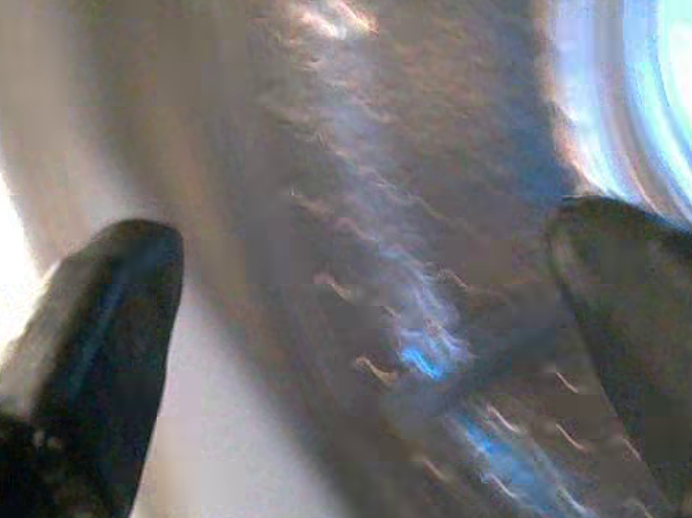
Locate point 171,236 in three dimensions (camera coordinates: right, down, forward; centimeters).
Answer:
(-2.8, -0.4, 9.0)

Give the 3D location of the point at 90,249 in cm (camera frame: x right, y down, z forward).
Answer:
(-3.5, -0.1, 7.6)

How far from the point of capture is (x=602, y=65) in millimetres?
500

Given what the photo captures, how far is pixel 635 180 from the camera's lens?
1.658 ft

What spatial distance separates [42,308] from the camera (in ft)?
0.215

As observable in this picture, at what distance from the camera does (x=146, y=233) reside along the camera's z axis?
83mm

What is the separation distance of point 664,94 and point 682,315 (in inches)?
20.02

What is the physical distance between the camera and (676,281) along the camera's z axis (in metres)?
0.068

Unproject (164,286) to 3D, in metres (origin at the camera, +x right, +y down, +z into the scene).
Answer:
(-0.027, 0.004, 0.083)

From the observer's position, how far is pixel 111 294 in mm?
67

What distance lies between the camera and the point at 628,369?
0.078 metres

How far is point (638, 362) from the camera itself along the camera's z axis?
75 mm

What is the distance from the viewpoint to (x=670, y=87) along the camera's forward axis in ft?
1.601

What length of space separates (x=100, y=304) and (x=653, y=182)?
0.539 m
